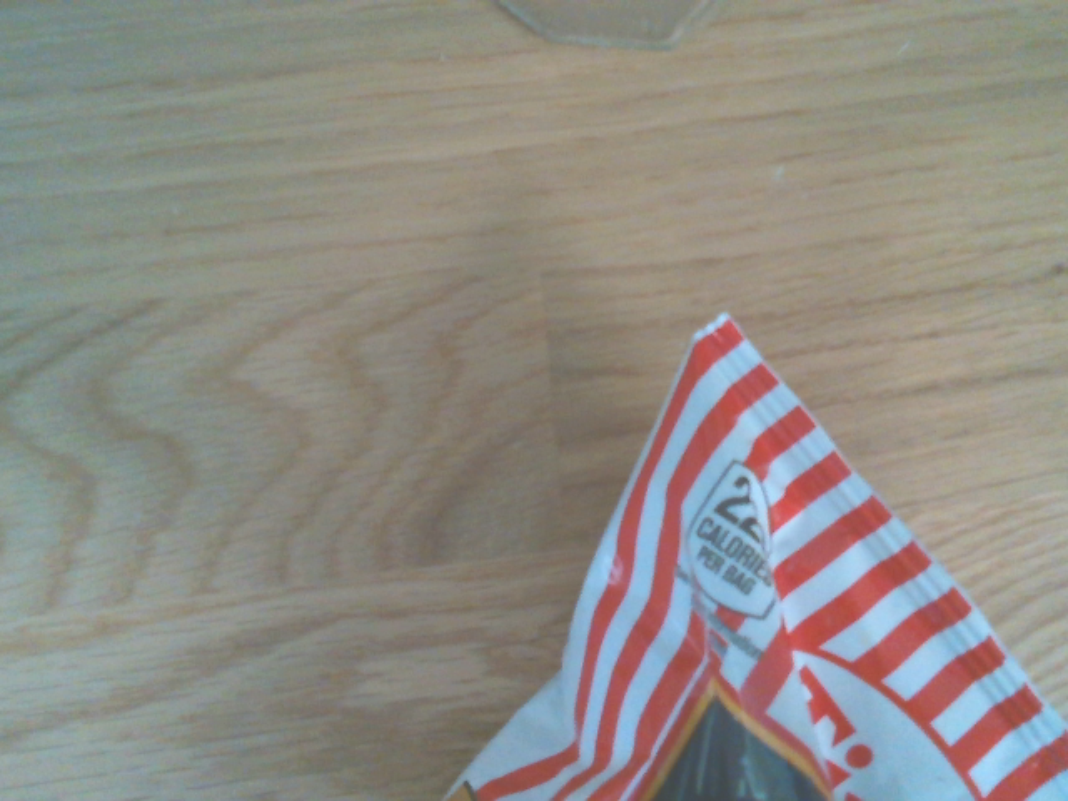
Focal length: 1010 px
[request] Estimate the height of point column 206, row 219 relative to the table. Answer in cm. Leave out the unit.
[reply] 0.0
